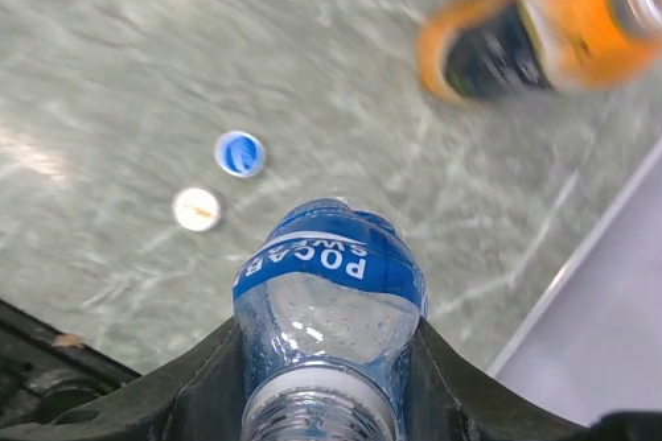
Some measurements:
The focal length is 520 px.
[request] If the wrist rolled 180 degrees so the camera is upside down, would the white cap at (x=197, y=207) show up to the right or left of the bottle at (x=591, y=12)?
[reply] right
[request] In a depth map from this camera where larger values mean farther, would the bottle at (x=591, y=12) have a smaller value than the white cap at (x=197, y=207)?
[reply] yes
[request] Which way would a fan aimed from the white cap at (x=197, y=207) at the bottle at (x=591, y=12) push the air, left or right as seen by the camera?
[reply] right
